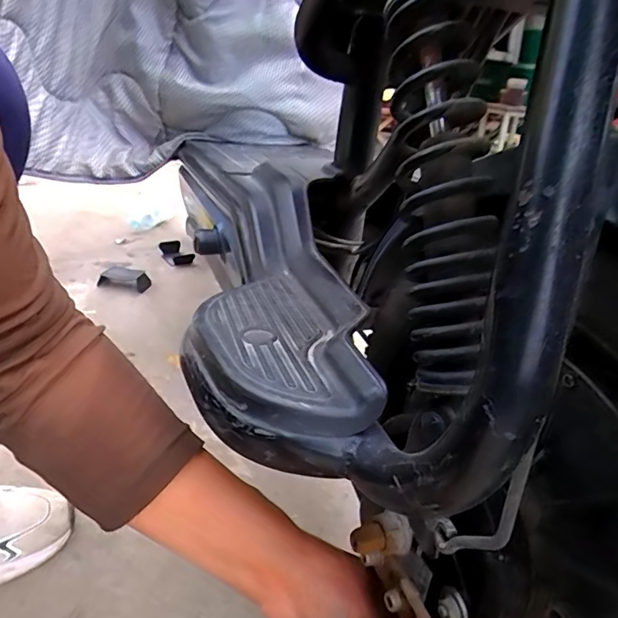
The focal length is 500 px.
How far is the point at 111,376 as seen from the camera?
1.100ft

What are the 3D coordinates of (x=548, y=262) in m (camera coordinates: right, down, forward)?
(0.070, -0.013, 0.144)

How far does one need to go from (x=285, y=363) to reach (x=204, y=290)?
847 millimetres

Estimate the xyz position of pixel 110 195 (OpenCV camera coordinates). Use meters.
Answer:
(-0.682, -0.391, 1.705)

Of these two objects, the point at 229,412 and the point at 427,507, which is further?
the point at 229,412

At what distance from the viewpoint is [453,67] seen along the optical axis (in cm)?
23.0

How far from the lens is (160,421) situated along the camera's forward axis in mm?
342

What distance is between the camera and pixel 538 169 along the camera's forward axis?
0.147m

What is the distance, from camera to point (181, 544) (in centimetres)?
32.8

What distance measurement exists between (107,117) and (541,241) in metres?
0.858

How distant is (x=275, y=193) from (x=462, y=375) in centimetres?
28.4

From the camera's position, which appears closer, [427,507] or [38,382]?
[427,507]

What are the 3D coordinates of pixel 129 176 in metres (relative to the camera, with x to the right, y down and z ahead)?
(-0.309, -0.228, 0.851)

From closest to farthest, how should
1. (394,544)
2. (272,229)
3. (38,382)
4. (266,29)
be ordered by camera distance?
(394,544)
(38,382)
(272,229)
(266,29)

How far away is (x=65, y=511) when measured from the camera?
51.3 cm

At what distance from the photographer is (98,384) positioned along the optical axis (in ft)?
1.072

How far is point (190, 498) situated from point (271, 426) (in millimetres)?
134

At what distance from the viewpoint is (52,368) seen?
0.310 meters

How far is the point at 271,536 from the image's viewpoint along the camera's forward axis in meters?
0.327

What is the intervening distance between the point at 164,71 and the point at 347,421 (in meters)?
0.754

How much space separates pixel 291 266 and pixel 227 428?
0.183 m

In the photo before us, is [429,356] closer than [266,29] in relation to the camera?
Yes

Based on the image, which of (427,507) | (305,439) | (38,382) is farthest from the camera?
(38,382)
